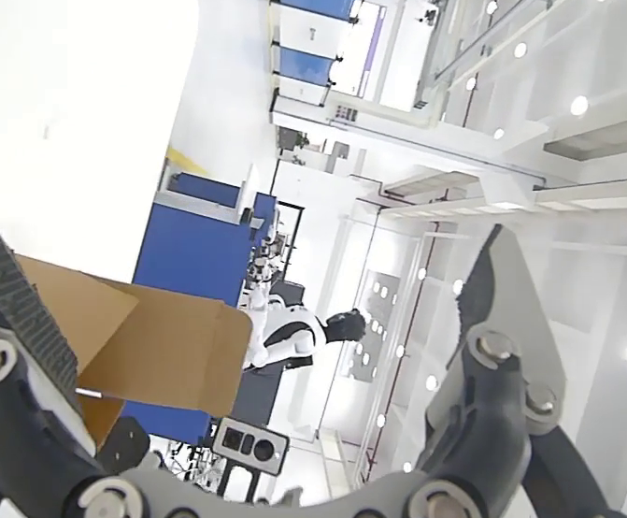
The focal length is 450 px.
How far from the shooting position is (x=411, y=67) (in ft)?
21.772

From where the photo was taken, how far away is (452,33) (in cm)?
651.9

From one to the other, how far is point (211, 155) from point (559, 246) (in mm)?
5123

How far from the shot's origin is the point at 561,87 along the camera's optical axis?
18.417 ft

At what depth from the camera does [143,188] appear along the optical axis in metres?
0.538

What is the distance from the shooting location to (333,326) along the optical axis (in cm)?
266.6

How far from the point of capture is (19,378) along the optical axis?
0.235ft

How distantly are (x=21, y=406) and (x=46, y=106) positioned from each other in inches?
11.20

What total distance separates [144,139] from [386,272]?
736.0 cm

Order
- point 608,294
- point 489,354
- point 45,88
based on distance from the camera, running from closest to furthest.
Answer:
point 489,354, point 45,88, point 608,294

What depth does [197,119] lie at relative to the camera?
3309mm

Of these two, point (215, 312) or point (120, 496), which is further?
point (215, 312)

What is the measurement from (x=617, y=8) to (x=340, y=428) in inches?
267.16

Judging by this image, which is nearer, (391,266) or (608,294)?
(608,294)

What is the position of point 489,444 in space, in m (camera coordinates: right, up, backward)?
(0.027, -0.029, -0.073)

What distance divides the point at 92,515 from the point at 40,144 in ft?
0.999

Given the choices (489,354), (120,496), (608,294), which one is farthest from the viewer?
(608,294)

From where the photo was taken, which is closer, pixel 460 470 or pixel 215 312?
pixel 460 470

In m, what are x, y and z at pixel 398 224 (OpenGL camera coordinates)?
(1.442, 0.586, -7.742)

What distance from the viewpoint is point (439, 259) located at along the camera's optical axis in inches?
308.57

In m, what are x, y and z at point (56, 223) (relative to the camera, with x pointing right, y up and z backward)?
(-0.211, 0.029, -0.347)

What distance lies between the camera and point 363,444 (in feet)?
25.049
